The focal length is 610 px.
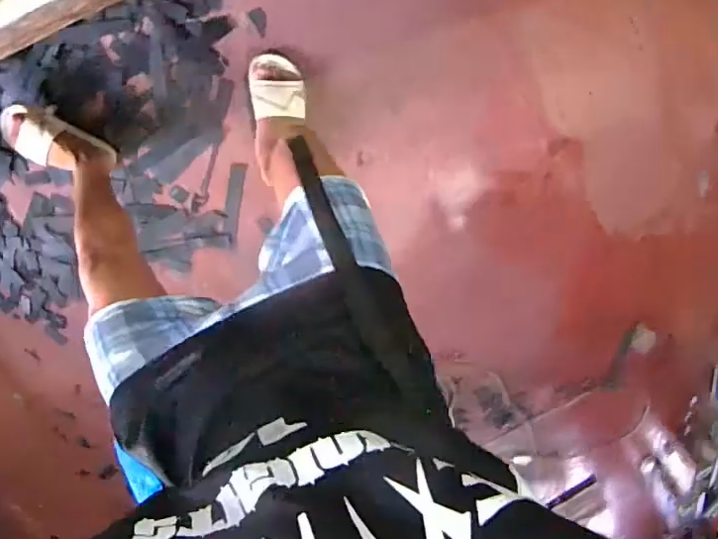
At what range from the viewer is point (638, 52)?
1.250 metres

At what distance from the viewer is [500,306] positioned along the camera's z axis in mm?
1498

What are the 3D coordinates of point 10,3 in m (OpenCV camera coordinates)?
(-0.224, -0.166, 0.318)

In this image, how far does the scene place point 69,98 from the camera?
3.518 feet

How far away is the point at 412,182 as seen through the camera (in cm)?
131.8

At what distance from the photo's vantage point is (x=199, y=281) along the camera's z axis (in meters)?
1.270

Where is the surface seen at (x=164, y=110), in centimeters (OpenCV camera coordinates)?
(-38.2, -30.9, 112.7)

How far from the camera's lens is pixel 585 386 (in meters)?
1.682

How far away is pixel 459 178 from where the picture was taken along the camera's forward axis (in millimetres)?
1322

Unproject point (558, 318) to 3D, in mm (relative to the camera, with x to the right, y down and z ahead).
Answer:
(524, 141, 1543)

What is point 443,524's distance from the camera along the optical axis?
297mm

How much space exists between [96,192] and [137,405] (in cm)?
55.7

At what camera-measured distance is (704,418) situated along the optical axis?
5.843 feet
